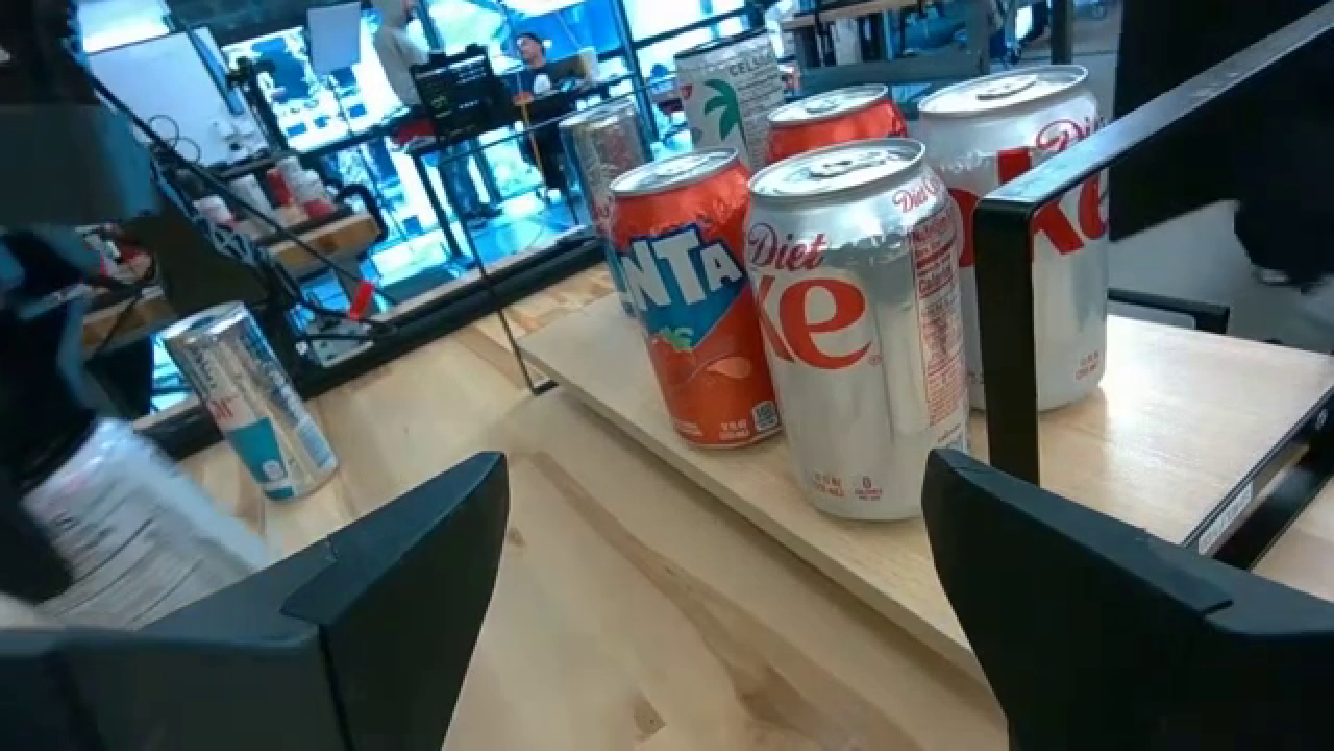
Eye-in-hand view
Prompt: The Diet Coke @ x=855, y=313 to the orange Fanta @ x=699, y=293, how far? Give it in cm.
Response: roughly 8.3 centimetres

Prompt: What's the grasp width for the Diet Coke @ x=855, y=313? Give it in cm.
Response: roughly 6.3 centimetres

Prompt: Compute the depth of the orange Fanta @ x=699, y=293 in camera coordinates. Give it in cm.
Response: roughly 27.3 centimetres

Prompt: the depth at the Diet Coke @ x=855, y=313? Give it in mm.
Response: roughly 204 millimetres

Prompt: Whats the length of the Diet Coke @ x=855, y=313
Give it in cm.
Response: roughly 13.1 centimetres

